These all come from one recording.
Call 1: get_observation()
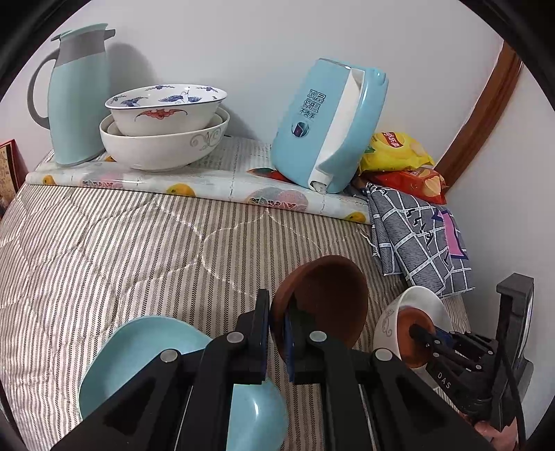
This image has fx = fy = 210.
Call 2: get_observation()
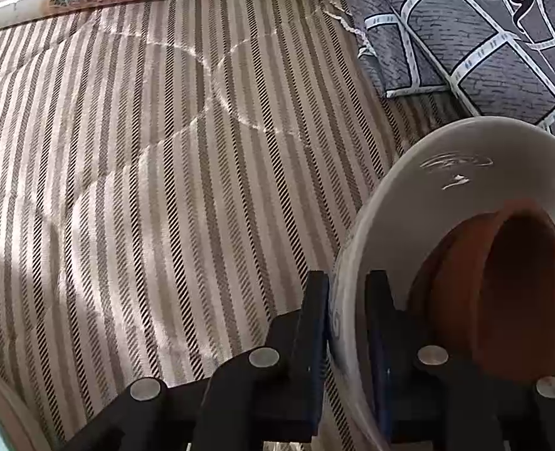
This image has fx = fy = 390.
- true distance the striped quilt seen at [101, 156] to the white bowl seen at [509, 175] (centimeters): 17.2
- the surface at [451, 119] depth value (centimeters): 19.9
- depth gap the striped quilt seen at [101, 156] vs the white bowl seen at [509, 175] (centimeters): 3.9
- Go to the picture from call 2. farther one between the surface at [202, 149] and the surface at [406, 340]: surface at [202, 149]
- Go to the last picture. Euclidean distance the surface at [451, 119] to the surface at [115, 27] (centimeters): 20.6
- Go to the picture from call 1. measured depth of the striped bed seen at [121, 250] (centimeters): 19.0
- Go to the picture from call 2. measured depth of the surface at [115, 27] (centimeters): 19.1
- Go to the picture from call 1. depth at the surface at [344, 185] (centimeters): 33.6
